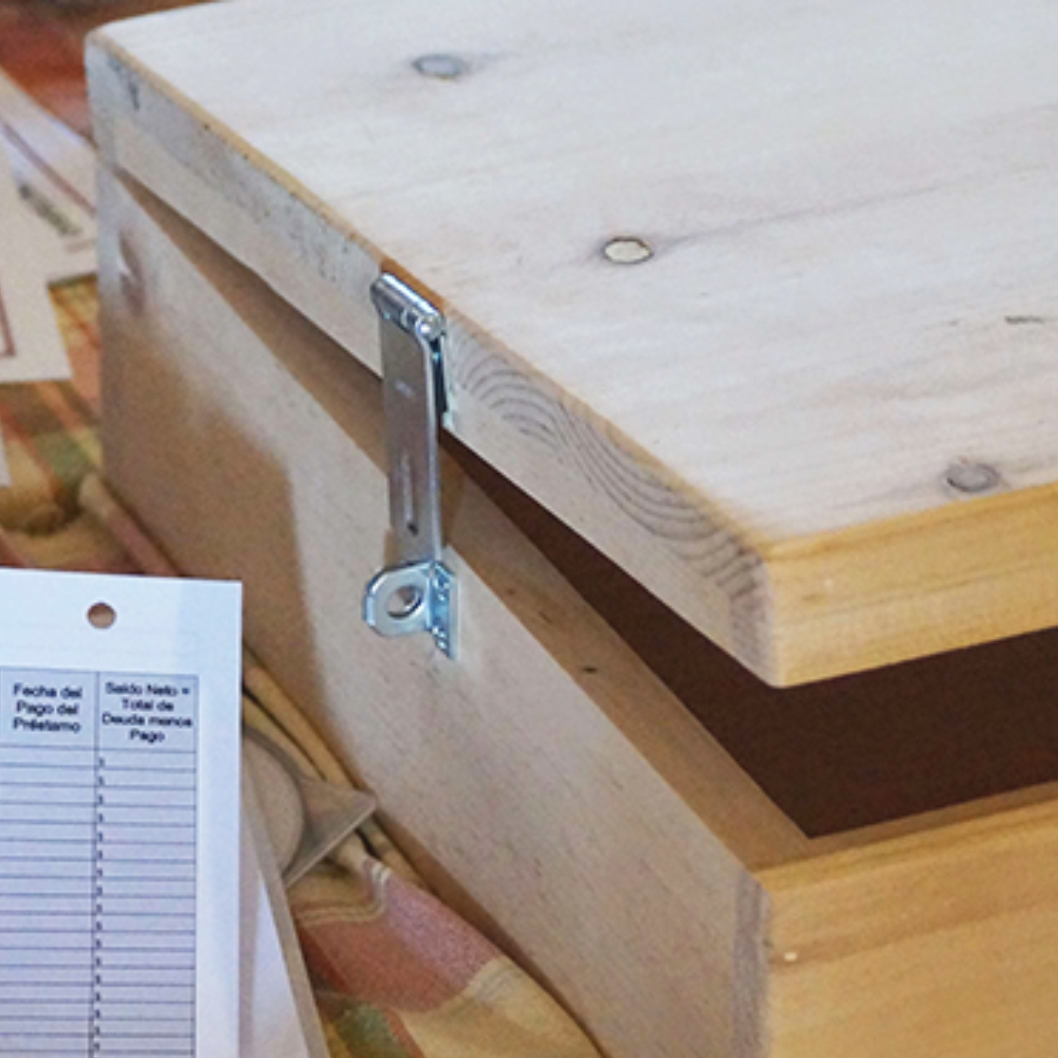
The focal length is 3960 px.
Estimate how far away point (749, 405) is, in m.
0.797
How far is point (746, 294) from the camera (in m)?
0.834
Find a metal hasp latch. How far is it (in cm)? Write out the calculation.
Location: (413, 473)
Edge pixels: (405, 282), (442, 652)
Size in pixels = sqrt((442 - 405)**2 + (652 - 282)**2) = 372 px
True size ~ 8.2 cm
Depth = focal length * true size / size in pixels = 3960 * 8.2 / 372 = 87.3 cm
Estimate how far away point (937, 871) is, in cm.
80.1
